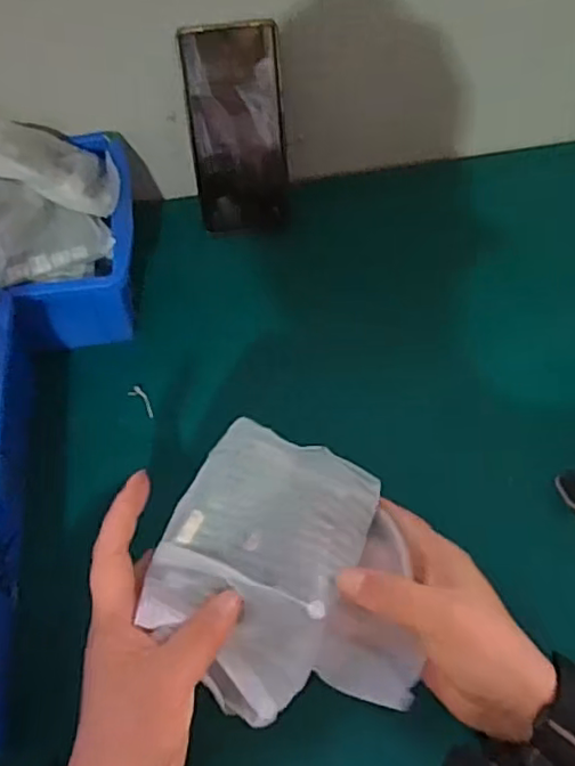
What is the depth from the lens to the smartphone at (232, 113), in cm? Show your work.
Edge pixels: (226, 23), (243, 231)
Actual span across the line of sight ≈ 16.9 cm
Apparent span = √((243 − 226)² + (231 − 23)²) = 209 px
Focal length ≈ 680 px
Depth = focal length × actual span / apparent span = 680 × 16.9 / 209 = 55.0 cm
